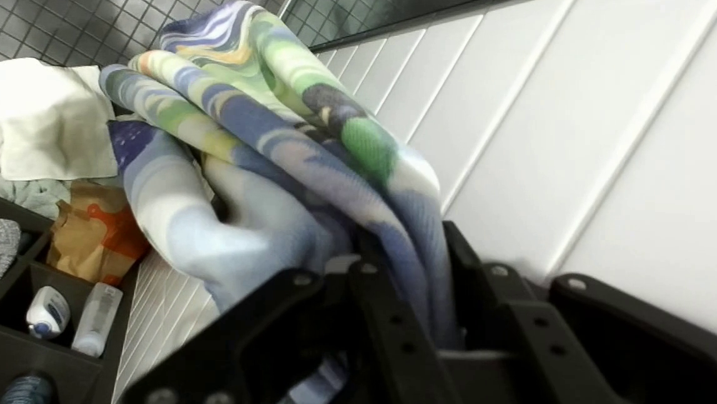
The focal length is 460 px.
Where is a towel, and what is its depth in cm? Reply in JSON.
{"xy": [54, 109], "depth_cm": 120.4}
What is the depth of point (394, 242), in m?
0.140
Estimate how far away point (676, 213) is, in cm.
14.4
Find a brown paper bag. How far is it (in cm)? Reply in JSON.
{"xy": [98, 243], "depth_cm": 103.1}
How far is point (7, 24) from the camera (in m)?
1.165
